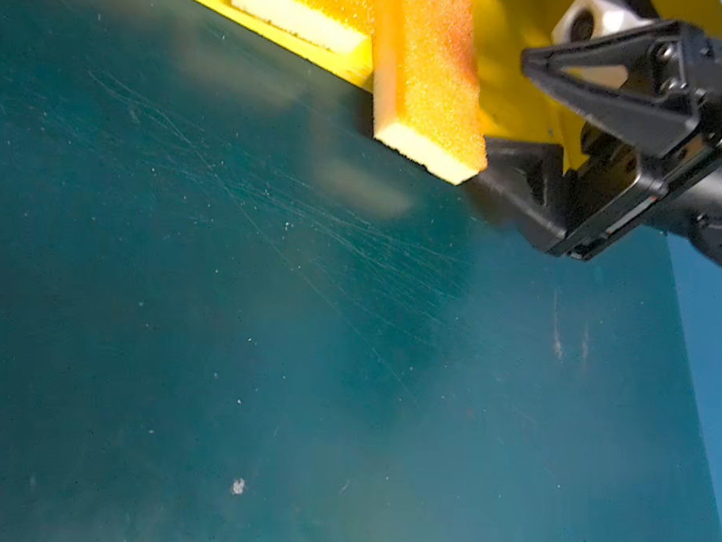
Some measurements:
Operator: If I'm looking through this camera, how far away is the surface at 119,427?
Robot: 6.2 in.
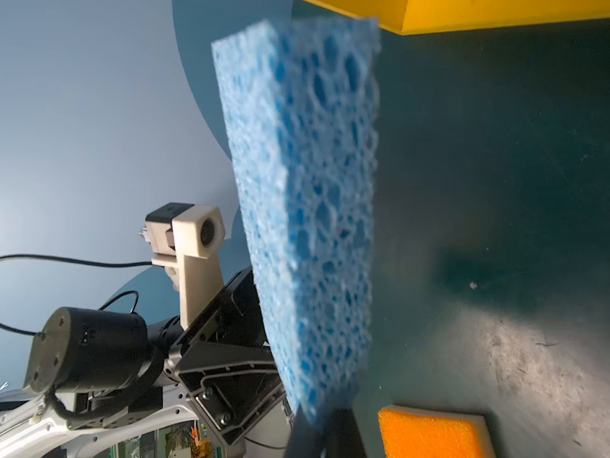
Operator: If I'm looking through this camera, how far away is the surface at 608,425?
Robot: 6.7 in.
